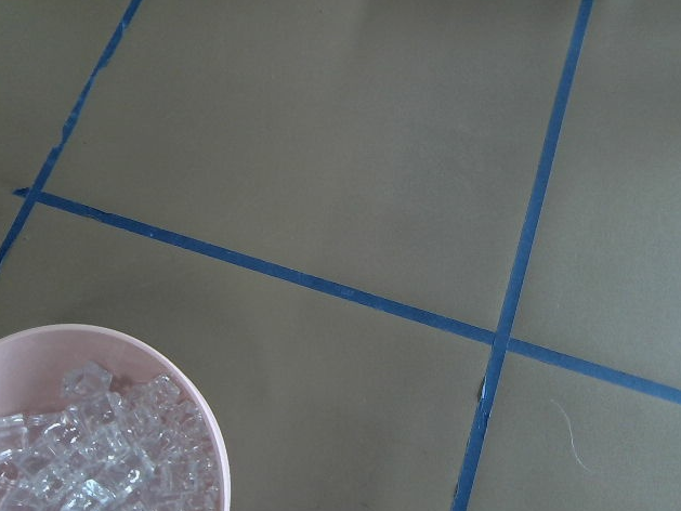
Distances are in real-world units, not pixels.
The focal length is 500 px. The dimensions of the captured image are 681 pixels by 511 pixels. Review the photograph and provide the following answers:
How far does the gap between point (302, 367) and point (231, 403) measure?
0.06m

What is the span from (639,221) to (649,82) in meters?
0.13

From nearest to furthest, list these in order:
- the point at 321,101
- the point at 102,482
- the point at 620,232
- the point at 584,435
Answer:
the point at 102,482 < the point at 584,435 < the point at 620,232 < the point at 321,101

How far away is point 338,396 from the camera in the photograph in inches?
14.52

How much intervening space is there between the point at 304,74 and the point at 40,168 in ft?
0.80

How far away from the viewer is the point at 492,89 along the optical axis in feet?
1.41

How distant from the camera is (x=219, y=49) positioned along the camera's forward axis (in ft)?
1.50

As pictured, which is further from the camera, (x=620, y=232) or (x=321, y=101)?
(x=321, y=101)

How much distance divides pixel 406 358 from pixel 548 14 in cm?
33.2

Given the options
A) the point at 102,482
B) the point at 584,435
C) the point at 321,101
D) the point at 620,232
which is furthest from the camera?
the point at 321,101

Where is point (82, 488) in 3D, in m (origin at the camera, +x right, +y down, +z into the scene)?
(-0.158, 0.143, 0.306)

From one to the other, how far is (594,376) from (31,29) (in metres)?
0.58

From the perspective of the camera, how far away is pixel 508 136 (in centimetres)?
41.7

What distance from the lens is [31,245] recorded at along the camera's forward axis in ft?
1.36

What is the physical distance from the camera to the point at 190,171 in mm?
425

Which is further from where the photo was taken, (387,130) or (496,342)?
(387,130)

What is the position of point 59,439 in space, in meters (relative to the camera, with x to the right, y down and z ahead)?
(-0.182, 0.119, 0.324)

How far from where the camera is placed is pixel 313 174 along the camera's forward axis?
1.370ft

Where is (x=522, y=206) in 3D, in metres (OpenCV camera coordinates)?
(0.146, -0.039, 0.400)

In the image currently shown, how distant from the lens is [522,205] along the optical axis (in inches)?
15.76

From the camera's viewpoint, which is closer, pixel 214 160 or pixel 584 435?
pixel 584 435

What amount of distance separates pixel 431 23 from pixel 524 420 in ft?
1.13

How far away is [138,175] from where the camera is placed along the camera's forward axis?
42.6cm
